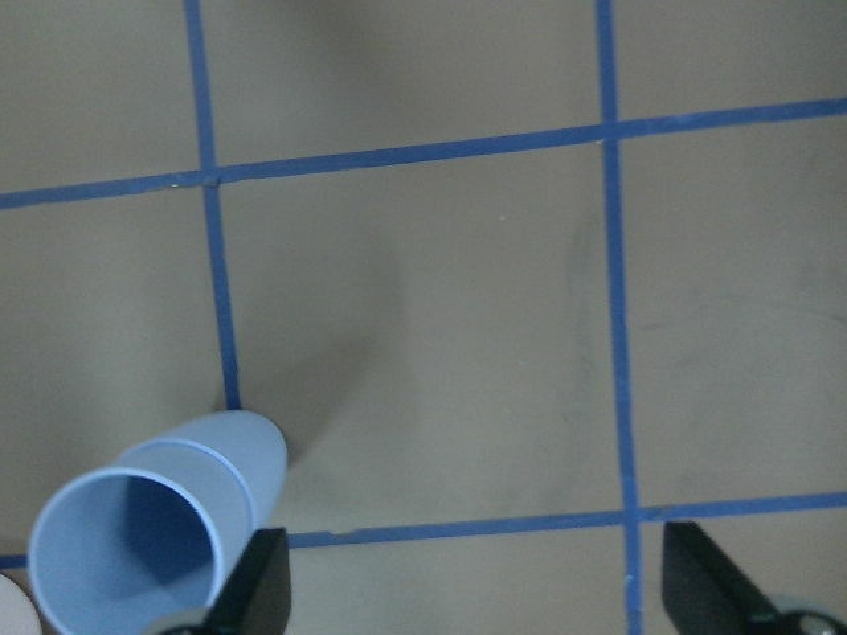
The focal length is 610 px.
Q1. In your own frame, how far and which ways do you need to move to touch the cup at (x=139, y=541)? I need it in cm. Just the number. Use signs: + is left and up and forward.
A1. (16.3, -7.5, 15.1)

